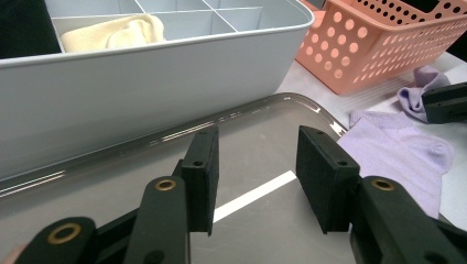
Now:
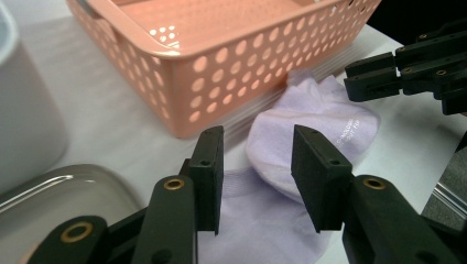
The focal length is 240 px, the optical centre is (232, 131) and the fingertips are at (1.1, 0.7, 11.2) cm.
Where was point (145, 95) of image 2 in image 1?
[318, 64]
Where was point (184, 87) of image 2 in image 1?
[368, 55]
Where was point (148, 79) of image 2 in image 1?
[335, 50]
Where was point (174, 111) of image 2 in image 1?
[348, 72]
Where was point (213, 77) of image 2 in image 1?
[382, 52]
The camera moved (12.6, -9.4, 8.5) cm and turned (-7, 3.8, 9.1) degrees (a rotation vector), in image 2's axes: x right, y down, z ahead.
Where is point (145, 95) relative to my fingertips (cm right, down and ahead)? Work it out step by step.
Match in image 1: (318, 64)
Lens distortion: small
With the camera's turn undone = (318, 64) rotated by (7, -3.8, -9.1) degrees = (290, 21)
Parallax in x = 290 - 145 = 145 px
Pixels from centre = 290 - 232 = 58 px
Depth = (focal length * move right - pixels from centre * move ahead) / parallax = (240 * 12.6 - 58 * 8.5) / 145 = (3024 - 493) / 145 = 2531 / 145 = 17.5 cm
Right of the camera = (x - centre x) * depth / focal length = (145 - 232) * 17.5 / 240 = -6.3 cm
Down from the camera = (y - centre y) * depth / focal length = (95 - 131) * 17.5 / 240 = -2.6 cm
Offset = (right, down, depth) - fingertips = (-6.3, -2.6, 17.5) - (1.1, 0.7, 11.2) = (-7.4, -3.3, 6.3) cm
Between the fingers? no
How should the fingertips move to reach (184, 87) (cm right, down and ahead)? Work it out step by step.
Match in image 1: (368, 55)
Lens distortion: small
With the camera's turn undone = (368, 55) rotated by (7, -3.8, -9.1) degrees = (338, 4)
Parallax in x = 338 - 184 = 154 px
Pixels from centre = 338 - 232 = 106 px
Depth = (focal length * move right - pixels from centre * move ahead) / parallax = (240 * 12.6 - 106 * 8.5) / 154 = (3024 - 901) / 154 = 2123 / 154 = 13.8 cm
Right of the camera = (x - centre x) * depth / focal length = (184 - 232) * 13.8 / 240 = -2.8 cm
Down from the camera = (y - centre y) * depth / focal length = (87 - 131) * 13.8 / 240 = -2.5 cm
Offset = (right, down, depth) - fingertips = (-2.8, -2.5, 13.8) - (1.1, 0.7, 11.2) = (-3.9, -3.2, 2.6) cm
Between the fingers? no
